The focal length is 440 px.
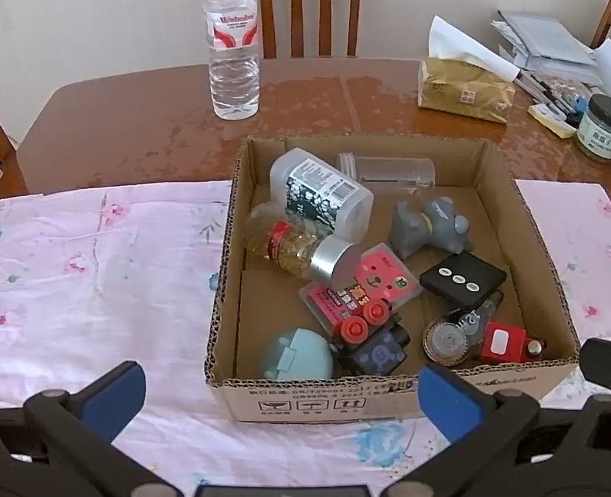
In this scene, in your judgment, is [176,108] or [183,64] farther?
[183,64]

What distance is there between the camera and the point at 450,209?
36.1cm

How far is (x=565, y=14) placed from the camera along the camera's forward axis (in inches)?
45.75

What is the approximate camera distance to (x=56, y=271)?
14.79 inches

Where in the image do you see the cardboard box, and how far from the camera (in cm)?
(396, 400), 26.6 cm

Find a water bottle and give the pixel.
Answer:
(232, 40)

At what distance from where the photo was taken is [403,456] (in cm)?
28.3

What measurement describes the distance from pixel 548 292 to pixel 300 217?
0.207 meters

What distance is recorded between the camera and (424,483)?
0.203ft

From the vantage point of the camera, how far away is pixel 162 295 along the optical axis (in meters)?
0.365

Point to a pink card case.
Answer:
(361,289)

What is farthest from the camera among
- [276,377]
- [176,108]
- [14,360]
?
[176,108]

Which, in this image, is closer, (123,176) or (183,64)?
(123,176)

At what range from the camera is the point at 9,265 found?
379 millimetres

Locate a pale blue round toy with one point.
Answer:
(296, 353)

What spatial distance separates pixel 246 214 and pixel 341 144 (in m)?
0.111

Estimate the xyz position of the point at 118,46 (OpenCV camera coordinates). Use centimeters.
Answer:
(-57.2, -63.7, 116.6)

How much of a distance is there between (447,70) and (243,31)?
10.74 inches

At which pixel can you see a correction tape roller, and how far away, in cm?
(454, 333), 31.5 cm

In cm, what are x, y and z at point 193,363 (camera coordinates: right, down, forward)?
(-8.7, 8.9, 32.6)

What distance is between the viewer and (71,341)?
0.329m

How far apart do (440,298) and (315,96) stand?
1.157ft
